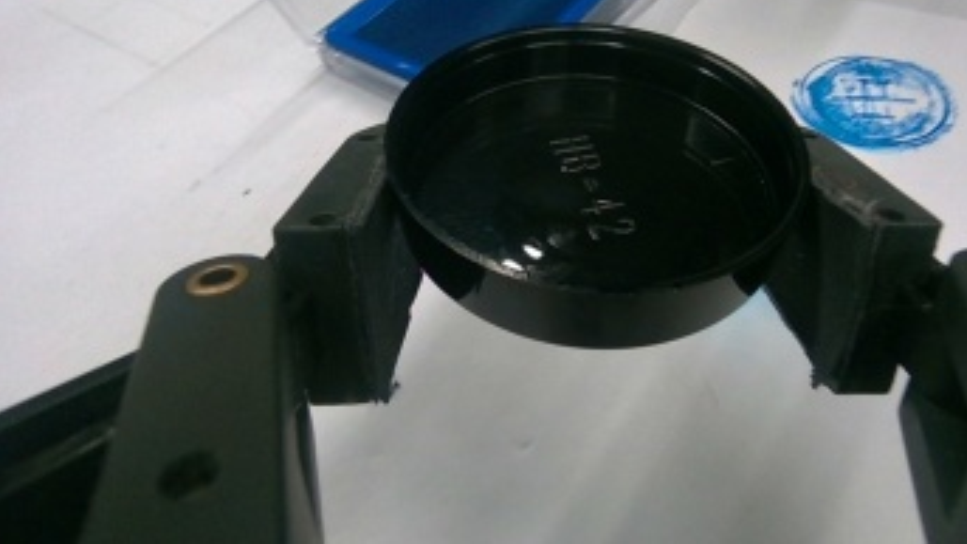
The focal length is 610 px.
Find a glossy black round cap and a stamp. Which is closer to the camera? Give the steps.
Glossy black round cap: at (596, 156), depth ≈ 10.6 cm
Stamp: at (875, 100), depth ≈ 19.5 cm
Depths: 10.6 < 19.5
Answer: glossy black round cap
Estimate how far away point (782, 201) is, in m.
0.09
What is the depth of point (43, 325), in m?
0.18
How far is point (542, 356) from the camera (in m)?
0.16
